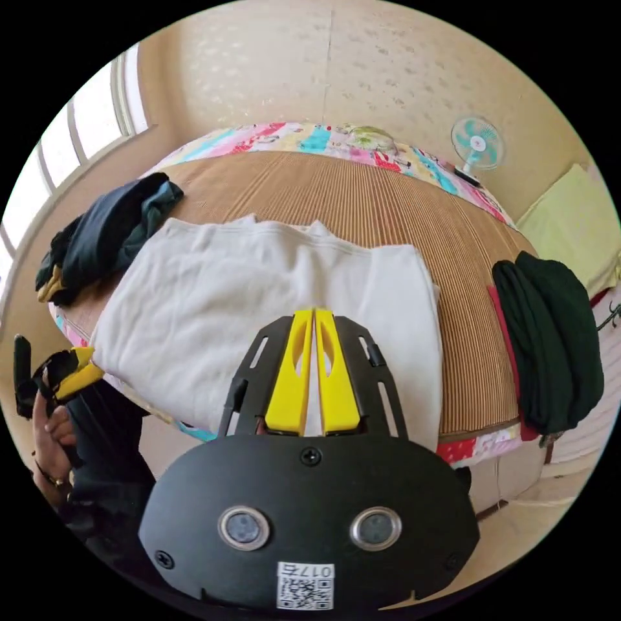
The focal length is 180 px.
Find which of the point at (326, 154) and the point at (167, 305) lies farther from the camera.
point at (326, 154)
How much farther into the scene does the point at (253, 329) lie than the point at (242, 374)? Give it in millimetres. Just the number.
140
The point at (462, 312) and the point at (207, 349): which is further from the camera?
point at (462, 312)
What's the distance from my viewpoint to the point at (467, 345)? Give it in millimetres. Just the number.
237
